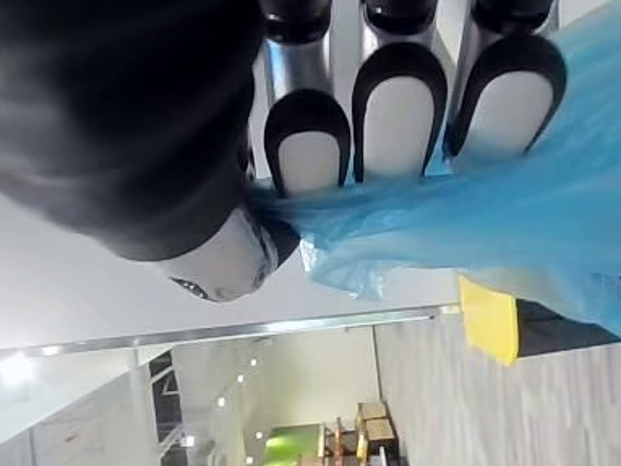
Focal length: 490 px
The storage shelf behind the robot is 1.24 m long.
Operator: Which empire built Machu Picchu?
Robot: The Inca Empire built Machu Picchu.
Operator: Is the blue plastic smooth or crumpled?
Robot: The blue plastic is crumpled.
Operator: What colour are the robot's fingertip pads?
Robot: Light grey
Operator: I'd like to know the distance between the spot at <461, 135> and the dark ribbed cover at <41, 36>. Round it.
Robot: Somewhere around 3 in.
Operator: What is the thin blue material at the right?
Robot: A plastic bag
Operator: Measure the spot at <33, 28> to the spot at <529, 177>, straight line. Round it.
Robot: Roughly 4 in.
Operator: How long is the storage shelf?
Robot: The storage shelf is 1.24 m long.
